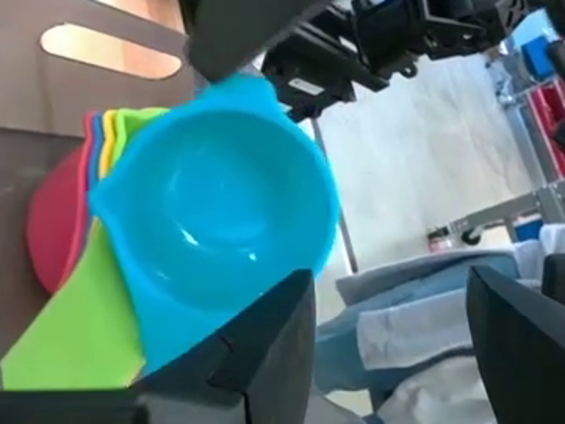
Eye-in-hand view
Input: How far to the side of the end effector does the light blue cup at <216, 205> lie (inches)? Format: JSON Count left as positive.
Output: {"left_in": 1.8}
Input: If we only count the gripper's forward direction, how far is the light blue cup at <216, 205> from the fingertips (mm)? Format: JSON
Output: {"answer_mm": 36}
